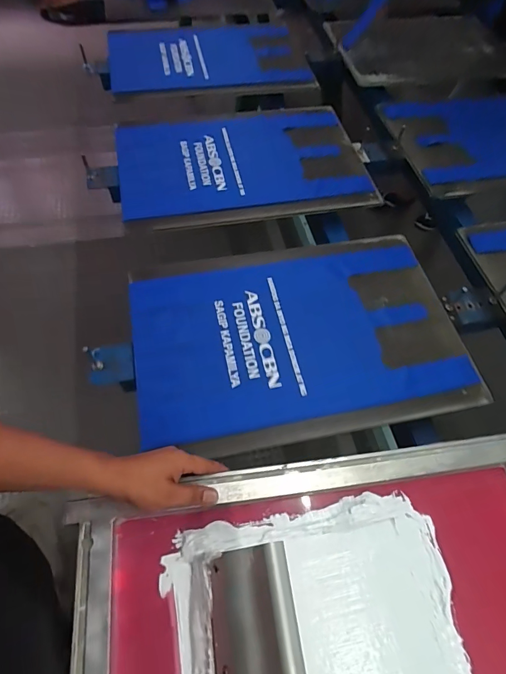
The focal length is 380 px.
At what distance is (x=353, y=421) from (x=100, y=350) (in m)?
0.452

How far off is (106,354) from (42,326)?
1601mm

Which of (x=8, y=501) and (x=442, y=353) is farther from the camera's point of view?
(x=442, y=353)

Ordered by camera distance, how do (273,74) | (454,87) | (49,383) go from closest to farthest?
(273,74) → (454,87) → (49,383)

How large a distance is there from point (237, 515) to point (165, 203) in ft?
2.268

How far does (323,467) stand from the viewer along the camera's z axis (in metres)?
0.518

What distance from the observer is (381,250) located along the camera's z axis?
802 mm

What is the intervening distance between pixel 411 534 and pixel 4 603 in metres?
0.490

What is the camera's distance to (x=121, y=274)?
188.8cm

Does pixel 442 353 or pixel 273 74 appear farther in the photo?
pixel 273 74

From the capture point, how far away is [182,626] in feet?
1.392

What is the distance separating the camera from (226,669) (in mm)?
373

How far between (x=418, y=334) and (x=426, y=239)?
146.8 centimetres

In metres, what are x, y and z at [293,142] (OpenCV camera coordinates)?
(0.105, -0.503, 0.998)

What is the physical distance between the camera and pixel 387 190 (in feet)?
6.390

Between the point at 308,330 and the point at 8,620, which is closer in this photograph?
the point at 8,620

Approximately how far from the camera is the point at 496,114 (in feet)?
3.853

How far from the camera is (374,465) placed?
525 mm

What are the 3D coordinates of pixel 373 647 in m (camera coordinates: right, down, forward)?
(0.140, 0.360, 0.437)

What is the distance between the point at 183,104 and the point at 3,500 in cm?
104.2

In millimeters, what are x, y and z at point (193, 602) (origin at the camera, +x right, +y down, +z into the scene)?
(-68, 307, 433)

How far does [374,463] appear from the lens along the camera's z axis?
526 mm

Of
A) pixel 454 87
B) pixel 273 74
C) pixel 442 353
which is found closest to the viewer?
pixel 442 353
